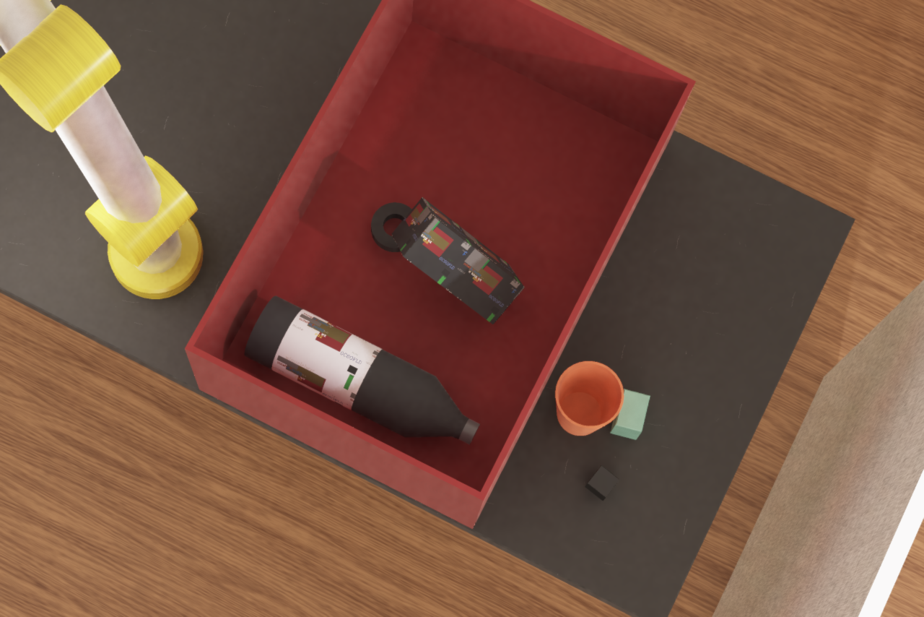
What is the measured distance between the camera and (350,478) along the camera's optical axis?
3.195 m

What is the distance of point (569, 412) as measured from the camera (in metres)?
2.505

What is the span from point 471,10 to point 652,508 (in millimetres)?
694

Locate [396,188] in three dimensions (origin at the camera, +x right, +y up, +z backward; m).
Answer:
(-0.088, 0.161, -2.575)

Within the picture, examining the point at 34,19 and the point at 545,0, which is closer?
the point at 34,19

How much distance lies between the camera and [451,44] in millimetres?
2634

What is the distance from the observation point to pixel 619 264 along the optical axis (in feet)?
8.419

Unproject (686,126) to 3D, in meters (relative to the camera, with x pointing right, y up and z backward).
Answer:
(0.399, 0.324, -3.393)

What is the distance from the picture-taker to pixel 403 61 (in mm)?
2624

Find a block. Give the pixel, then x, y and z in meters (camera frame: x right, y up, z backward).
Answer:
(631,415), at (0.218, -0.137, -2.456)

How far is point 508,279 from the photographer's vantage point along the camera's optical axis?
95.96 inches

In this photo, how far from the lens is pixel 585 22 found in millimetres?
3435

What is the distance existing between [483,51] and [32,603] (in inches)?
47.80

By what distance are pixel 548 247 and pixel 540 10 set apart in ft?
1.083

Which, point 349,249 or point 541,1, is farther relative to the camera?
point 541,1

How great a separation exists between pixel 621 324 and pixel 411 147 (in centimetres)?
37.4

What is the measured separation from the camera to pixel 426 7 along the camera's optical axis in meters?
2.575

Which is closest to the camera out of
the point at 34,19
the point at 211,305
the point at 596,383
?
the point at 34,19
